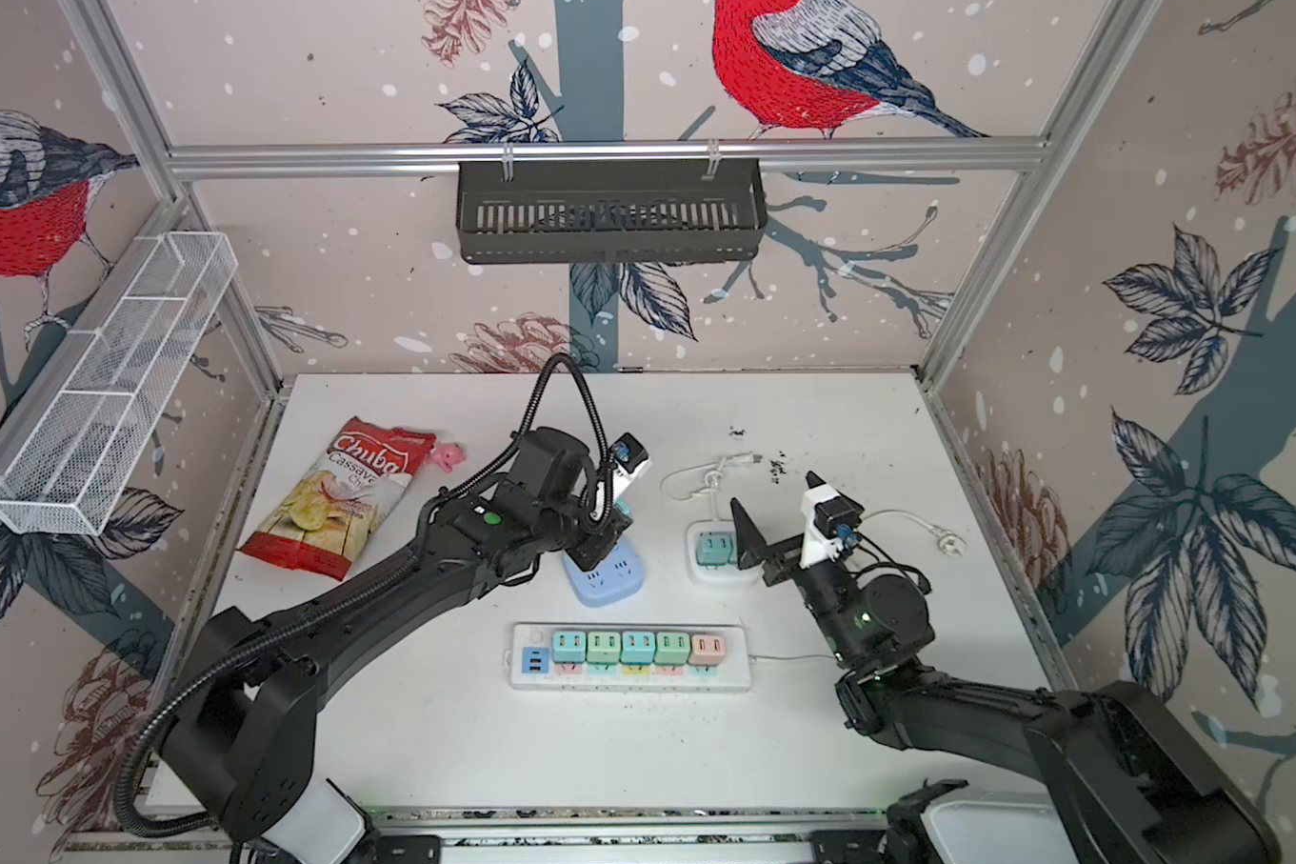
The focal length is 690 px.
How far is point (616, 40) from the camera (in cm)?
86.9
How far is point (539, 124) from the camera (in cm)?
94.7
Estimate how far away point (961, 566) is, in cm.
98.2
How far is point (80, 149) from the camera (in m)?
0.82
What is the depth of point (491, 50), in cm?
87.1
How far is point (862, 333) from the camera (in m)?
1.22
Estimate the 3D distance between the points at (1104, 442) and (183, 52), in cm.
121.7
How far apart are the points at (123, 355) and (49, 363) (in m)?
0.08
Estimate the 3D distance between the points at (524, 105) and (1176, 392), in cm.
83.0
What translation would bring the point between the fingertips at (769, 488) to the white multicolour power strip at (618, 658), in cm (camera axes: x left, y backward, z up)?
17.4, -4.6, -21.4
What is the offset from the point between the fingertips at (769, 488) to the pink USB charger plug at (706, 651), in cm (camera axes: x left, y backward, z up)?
6.9, -2.6, -19.9
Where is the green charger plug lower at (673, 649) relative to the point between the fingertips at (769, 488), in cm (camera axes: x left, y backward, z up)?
10.8, -3.0, -19.7
